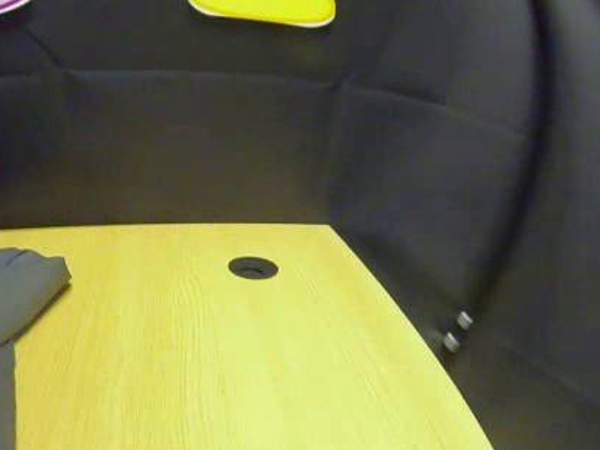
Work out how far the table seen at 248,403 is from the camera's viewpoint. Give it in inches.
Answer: 11.5 inches
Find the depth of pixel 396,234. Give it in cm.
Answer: 71.1 centimeters
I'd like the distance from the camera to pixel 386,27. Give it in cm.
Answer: 55.6 centimeters
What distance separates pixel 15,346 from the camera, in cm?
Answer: 30.4 centimeters
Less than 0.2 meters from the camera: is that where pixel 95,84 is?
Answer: no
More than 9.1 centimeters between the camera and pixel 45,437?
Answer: yes
